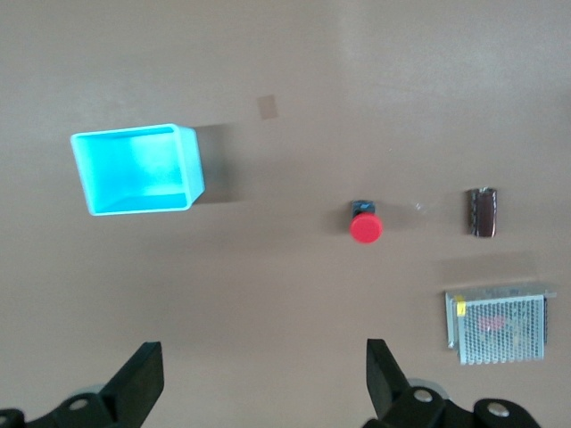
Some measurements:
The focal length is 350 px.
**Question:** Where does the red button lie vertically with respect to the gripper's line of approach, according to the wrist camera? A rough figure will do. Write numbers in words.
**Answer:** up: three centimetres

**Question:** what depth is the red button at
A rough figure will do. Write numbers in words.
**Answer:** forty-two centimetres

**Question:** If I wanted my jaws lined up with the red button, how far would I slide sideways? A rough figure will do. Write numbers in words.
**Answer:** right: ten centimetres

